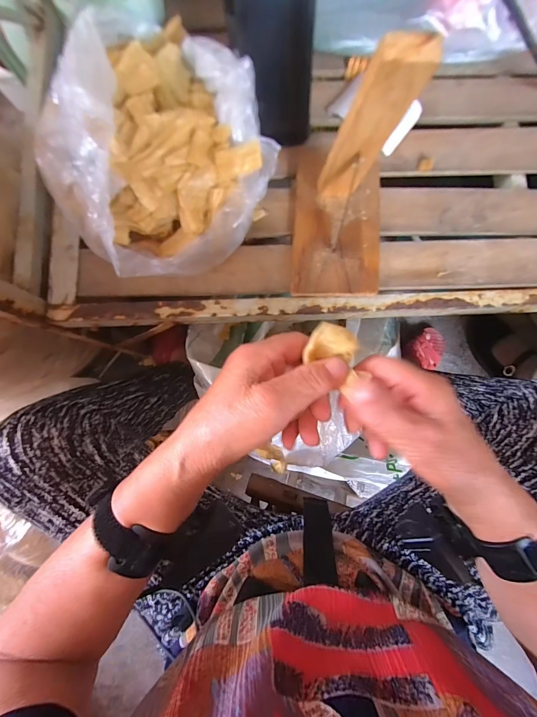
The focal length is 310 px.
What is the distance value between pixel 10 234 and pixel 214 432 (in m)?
0.345

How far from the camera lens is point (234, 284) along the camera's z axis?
0.369 m

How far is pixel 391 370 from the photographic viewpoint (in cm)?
20.7

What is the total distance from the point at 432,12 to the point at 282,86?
185 millimetres

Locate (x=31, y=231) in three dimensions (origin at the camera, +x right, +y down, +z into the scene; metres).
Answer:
(-0.269, -0.144, 0.348)

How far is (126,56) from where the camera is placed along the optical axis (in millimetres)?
312

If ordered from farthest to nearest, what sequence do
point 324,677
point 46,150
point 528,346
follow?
point 528,346 → point 46,150 → point 324,677

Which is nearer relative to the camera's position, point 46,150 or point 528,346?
point 46,150

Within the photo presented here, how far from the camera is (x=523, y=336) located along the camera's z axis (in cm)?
67.5

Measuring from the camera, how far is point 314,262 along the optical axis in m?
0.358

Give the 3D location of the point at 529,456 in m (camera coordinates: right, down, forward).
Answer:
(0.274, 0.102, 0.322)

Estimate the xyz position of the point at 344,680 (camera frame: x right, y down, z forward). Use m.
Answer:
(0.049, 0.206, 0.196)

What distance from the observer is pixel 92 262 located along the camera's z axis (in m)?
0.363

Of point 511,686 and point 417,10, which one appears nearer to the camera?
point 511,686

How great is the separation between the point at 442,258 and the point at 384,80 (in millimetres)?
225

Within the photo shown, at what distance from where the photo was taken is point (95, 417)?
36.3cm

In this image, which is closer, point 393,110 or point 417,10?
point 393,110

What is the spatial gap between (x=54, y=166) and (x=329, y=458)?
0.433 meters

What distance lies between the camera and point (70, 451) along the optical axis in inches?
12.36

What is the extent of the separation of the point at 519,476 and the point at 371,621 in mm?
216

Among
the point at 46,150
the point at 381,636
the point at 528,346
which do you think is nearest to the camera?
the point at 381,636

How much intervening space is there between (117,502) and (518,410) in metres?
0.425

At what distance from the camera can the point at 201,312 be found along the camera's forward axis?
0.362 metres
